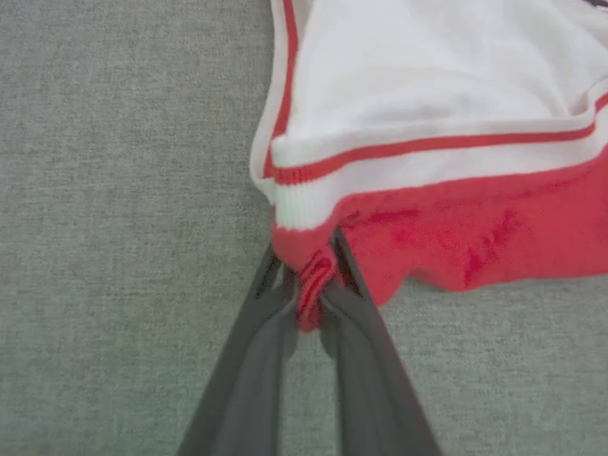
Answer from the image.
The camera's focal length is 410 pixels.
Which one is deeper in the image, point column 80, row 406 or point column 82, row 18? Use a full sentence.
Measured from the camera, the farther of point column 82, row 18 and point column 80, row 406 is point column 82, row 18.
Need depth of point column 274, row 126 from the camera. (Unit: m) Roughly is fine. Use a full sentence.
In this image, the depth of point column 274, row 126 is roughly 0.13 m.
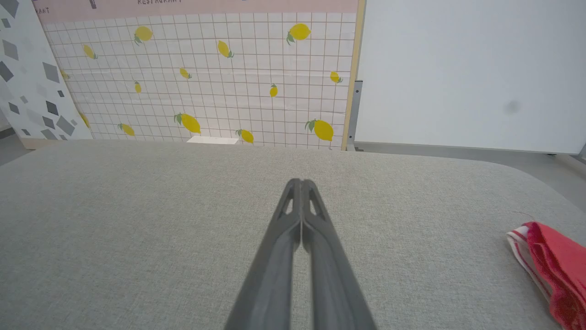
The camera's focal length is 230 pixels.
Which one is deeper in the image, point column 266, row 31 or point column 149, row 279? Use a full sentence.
Measured from the camera, the farther of point column 149, row 279 and point column 266, row 31 is point column 266, row 31.
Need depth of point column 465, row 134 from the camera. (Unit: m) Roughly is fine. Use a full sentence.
In this image, the depth of point column 465, row 134 is roughly 1.05 m.
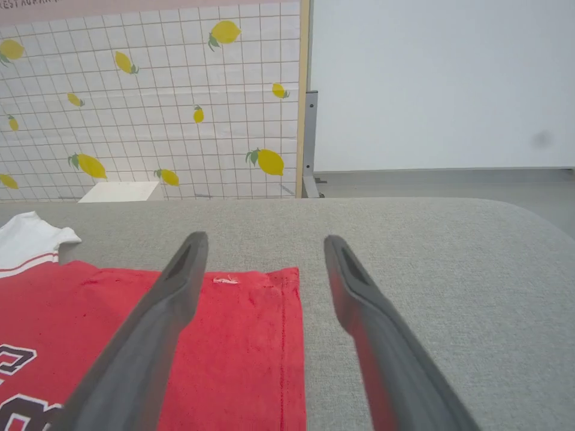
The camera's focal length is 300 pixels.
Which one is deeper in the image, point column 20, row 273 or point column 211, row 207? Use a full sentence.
Measured from the camera, the farther of point column 211, row 207 and point column 20, row 273 is point column 211, row 207.
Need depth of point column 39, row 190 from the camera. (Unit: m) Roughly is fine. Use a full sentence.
In this image, the depth of point column 39, row 190 is roughly 0.96 m.
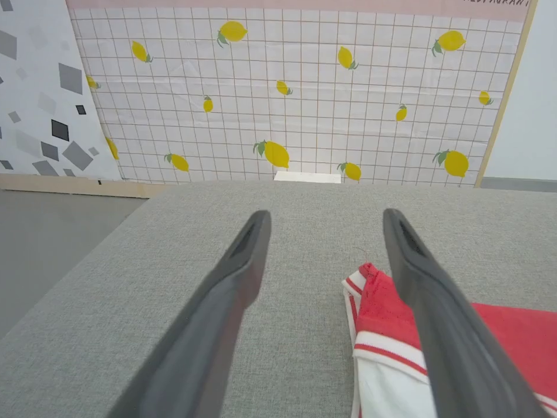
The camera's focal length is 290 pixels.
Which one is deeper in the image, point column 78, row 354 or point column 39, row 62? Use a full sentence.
Measured from the camera, the farther of point column 39, row 62 and point column 78, row 354 is point column 39, row 62.
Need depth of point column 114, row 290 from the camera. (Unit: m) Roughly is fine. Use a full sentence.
In this image, the depth of point column 114, row 290 is roughly 0.29 m.
